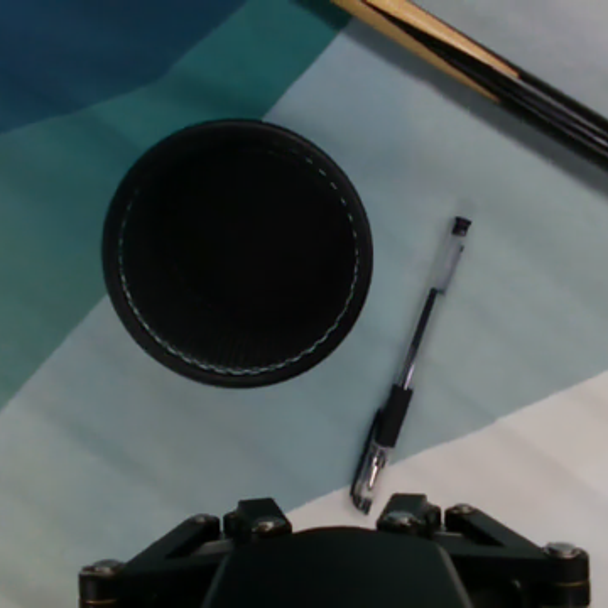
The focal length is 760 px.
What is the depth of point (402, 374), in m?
0.367
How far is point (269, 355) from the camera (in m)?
0.289
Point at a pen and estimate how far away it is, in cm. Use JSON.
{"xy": [409, 365], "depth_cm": 36.6}
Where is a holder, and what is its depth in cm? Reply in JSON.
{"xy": [235, 250], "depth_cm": 34.8}
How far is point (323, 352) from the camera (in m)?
0.265
